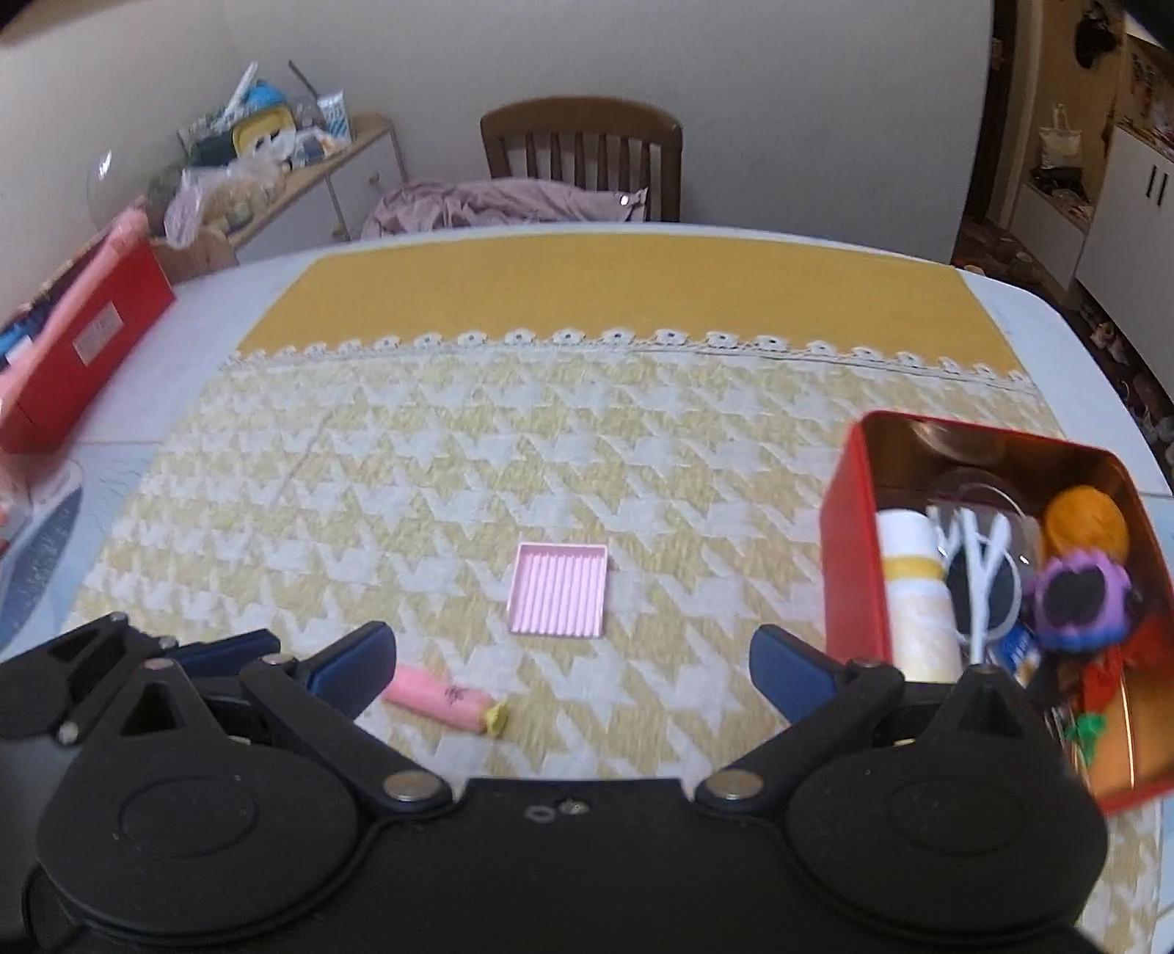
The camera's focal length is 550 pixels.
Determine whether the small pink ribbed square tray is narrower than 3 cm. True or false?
False
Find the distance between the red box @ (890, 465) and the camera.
24.0 cm
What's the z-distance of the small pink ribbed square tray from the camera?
24.6 cm
